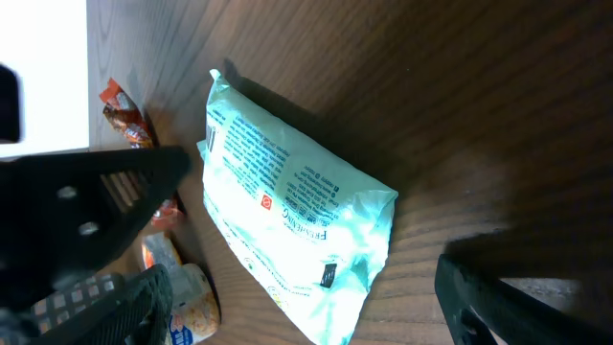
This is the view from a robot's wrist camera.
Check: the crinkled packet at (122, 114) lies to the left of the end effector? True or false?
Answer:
True
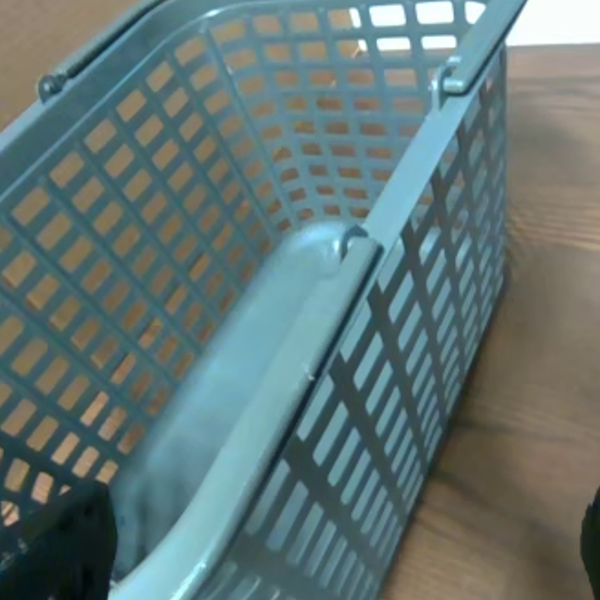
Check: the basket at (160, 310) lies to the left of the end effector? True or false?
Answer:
True
